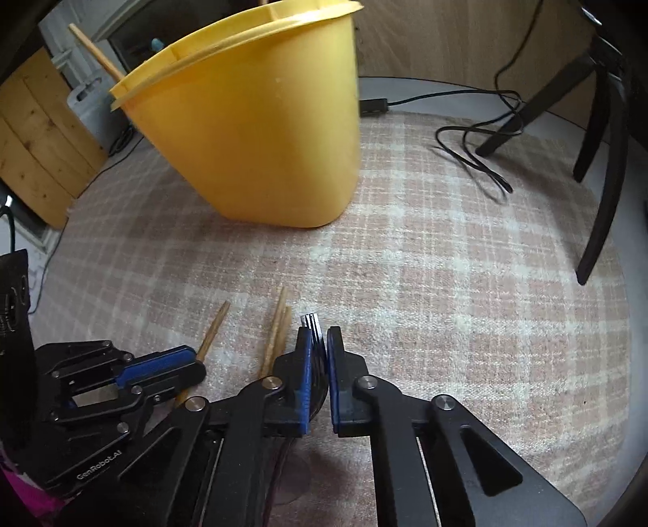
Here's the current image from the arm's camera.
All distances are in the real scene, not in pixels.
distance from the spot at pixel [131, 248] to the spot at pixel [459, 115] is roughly 403mm
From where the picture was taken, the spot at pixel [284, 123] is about 95mm away.
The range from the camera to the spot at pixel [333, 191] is 148mm.
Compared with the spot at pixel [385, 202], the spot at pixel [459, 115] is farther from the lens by 42mm.
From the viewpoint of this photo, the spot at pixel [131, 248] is 217mm away.
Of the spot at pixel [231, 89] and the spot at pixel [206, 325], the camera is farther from the spot at pixel [206, 325].
